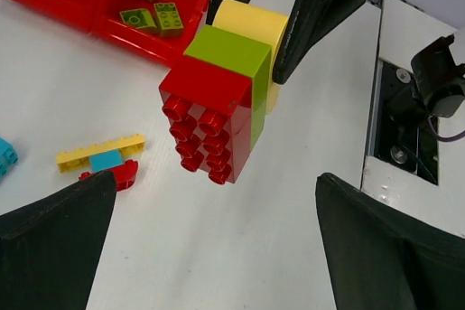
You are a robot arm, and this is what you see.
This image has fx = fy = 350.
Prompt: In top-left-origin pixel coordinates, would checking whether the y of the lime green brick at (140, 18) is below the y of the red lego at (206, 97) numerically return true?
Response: Yes.

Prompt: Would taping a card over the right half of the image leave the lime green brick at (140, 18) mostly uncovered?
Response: Yes.

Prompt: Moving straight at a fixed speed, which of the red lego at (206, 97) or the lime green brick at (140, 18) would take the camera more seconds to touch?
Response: The lime green brick.

